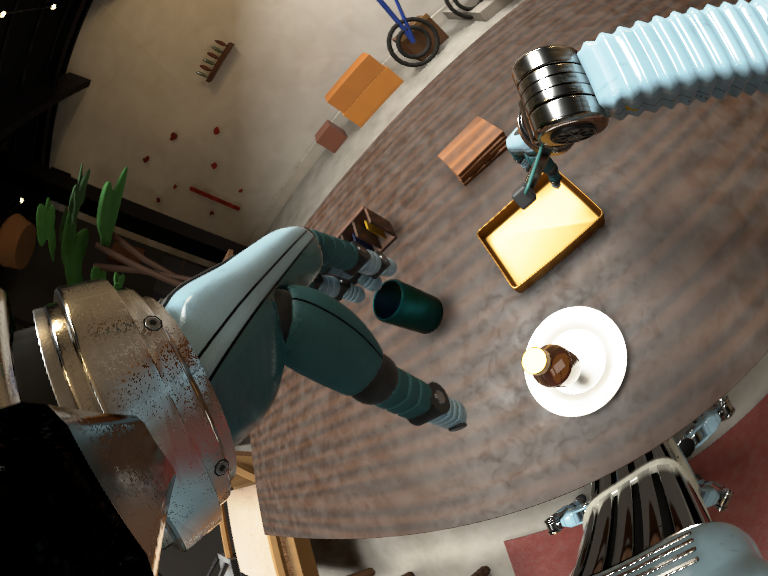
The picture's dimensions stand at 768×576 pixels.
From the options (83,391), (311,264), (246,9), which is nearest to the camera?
(83,391)

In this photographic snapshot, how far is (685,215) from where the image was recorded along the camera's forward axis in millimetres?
299

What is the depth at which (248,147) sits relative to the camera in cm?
352.4

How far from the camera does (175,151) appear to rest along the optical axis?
3140 mm

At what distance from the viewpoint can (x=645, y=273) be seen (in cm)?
34.6

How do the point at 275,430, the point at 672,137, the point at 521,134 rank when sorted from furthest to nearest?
the point at 275,430
the point at 672,137
the point at 521,134

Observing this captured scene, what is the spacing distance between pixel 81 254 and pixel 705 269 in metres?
3.53

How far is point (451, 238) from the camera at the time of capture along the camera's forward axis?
2.229 ft

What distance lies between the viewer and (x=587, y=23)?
480 millimetres

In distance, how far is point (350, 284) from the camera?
0.19m

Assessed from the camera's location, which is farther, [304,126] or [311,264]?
[304,126]

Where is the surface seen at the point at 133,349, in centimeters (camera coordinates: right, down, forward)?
(-4.0, 1.0, 3.4)

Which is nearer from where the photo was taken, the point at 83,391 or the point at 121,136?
the point at 83,391

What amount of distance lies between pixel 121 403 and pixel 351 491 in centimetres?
82.0

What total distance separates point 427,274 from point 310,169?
3.91 m

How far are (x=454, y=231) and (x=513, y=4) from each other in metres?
3.32

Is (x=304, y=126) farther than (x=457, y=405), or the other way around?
(x=304, y=126)

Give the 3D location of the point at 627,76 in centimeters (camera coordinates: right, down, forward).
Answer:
(15.9, -13.8, 11.0)

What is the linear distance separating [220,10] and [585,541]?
181.89 inches

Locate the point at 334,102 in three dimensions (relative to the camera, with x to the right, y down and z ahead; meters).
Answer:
(-0.565, -2.118, 2.886)

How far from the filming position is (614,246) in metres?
0.40

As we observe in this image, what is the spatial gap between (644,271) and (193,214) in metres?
5.18

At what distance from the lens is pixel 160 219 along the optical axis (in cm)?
228.4
